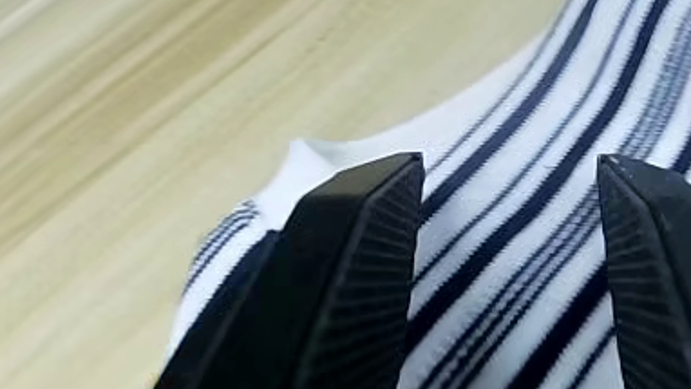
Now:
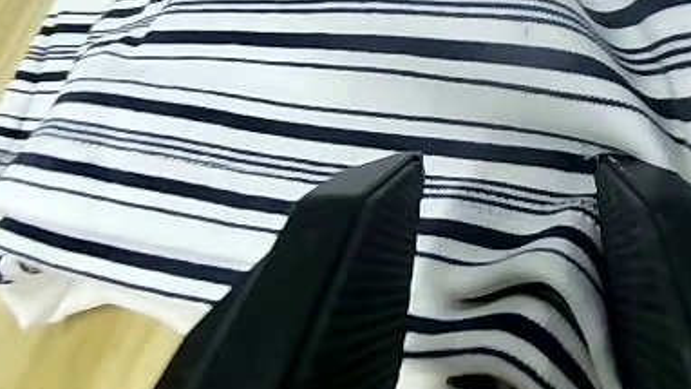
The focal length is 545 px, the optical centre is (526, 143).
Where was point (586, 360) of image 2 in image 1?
moved
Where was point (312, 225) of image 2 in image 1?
on the gripper
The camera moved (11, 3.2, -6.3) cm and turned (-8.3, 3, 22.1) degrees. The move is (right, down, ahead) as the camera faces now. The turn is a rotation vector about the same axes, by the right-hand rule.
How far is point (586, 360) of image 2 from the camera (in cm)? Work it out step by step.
In image 1: it moved, so can't triangulate
Estimated depth ≈ 8.8 cm
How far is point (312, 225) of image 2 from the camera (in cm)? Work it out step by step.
In image 1: it moves with the camera, so can't triangulate
Estimated depth ≈ 6.8 cm
